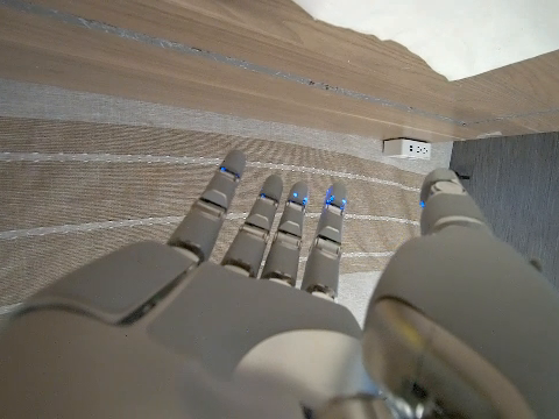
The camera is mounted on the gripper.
**depth from camera for the surface at (348, 283)
A rough figure will do.**
About 0.78 metres from the camera.

**So how far away from us is the surface at (253, 189) in this picture? A rough figure will do.**
0.62 metres or so.

**Is the distance from the camera to the surface at (331, 69) smaller than the distance from the camera to the surface at (337, 155)? Yes or no?**
Yes.

**Give the depth of the surface at (467, 126) relative to the camera. A rough figure will do.**
Estimated at 0.54 metres.

**what is distance of the surface at (19, 93) to the camera
A rough figure will do.**
Somewhere near 0.46 metres.

**Where along the depth axis is the surface at (16, 261), counting from the camera? A rough figure will do.**
0.47 metres from the camera.

**How much is the distance from the surface at (348, 283) to the surface at (19, 93)? A rough figure will do.**
~0.79 metres

